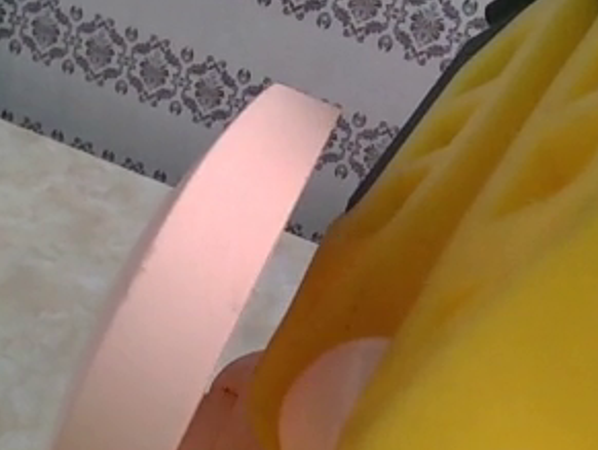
What's the depth to the pink earbud at (x=323, y=420)?
1) 0.290 meters
2) 0.070 meters
3) 0.143 meters
=> 2
What's the z-distance of the point at (x=83, y=311) from the camera?
1) 0.571 meters
2) 0.262 meters
3) 1.244 meters
=> 1
Estimate how far from the lens the point at (x=288, y=342) is.
1) 0.082 meters
2) 0.033 meters
3) 0.052 meters
4) 0.130 meters
=> 1
Is the point at (x=342, y=105) farther from the camera than the point at (x=325, y=276), or is it the other way around?
1) the point at (x=342, y=105)
2) the point at (x=325, y=276)
=> 1
Find the distance between the point at (x=401, y=144) and the camera.
1) 0.283 meters
2) 0.105 meters
3) 0.172 meters
=> 2
